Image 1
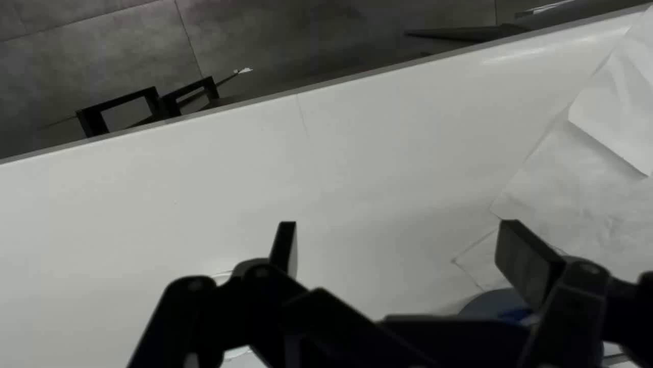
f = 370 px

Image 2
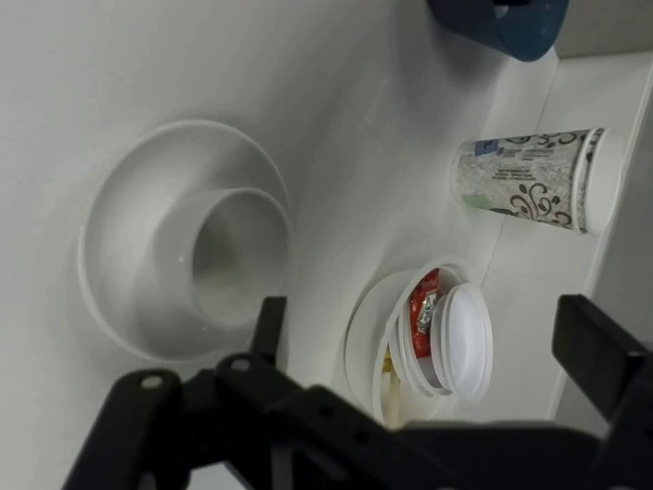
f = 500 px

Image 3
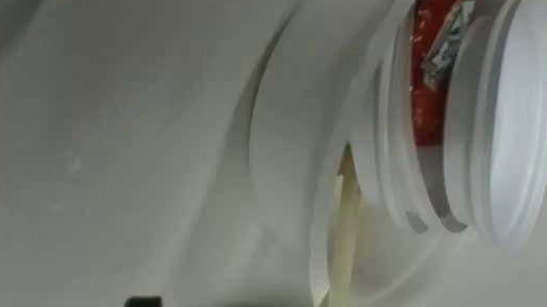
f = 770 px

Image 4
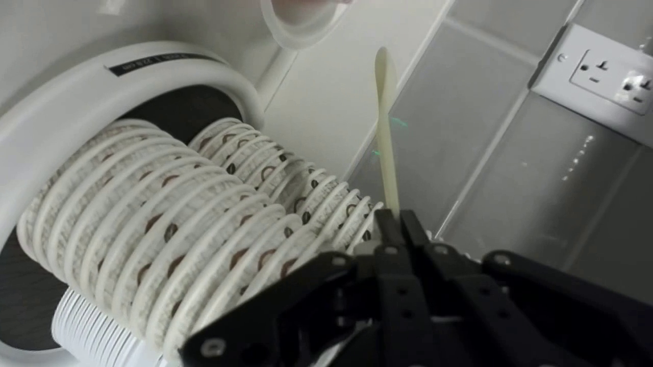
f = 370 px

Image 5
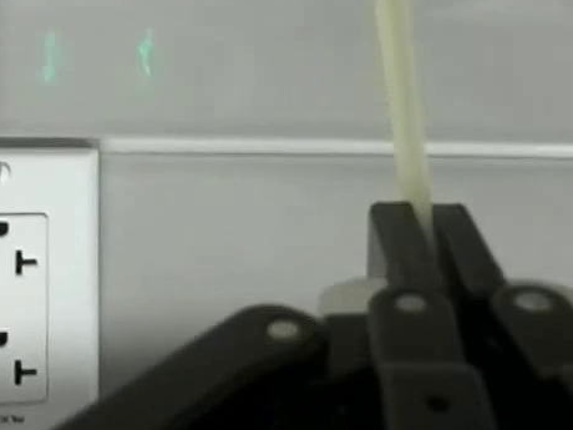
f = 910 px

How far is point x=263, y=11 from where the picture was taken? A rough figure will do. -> Maybe 361 millimeters.
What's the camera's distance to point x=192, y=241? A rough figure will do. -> Depth: 356 millimeters.
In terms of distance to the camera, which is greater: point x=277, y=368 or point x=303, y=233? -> Point x=303, y=233 is the more distant one.
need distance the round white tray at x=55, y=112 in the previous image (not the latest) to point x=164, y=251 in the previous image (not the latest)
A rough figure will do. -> Roughly 71 millimeters in a straight line.
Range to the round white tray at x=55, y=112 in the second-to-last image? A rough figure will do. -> Close to 149 millimeters.
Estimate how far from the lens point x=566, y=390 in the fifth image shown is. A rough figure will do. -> That's 104 millimeters.
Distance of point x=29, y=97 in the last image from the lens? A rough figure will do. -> Looks like 343 millimeters.
